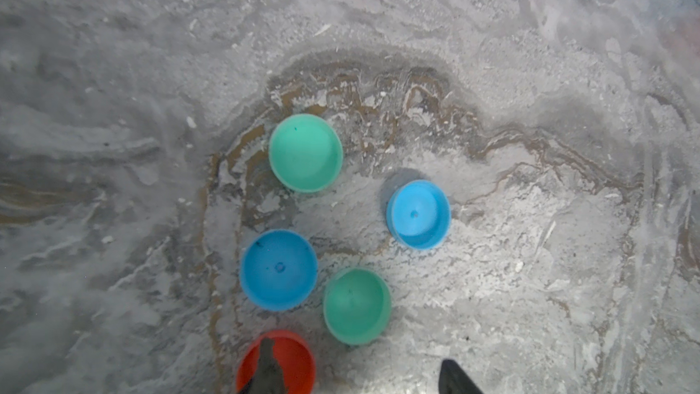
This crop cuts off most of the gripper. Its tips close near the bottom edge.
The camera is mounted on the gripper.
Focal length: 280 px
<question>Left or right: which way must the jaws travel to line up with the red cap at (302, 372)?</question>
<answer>Left, that's it.</answer>
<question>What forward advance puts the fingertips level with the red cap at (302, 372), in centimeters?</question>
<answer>0.5 cm forward.</answer>
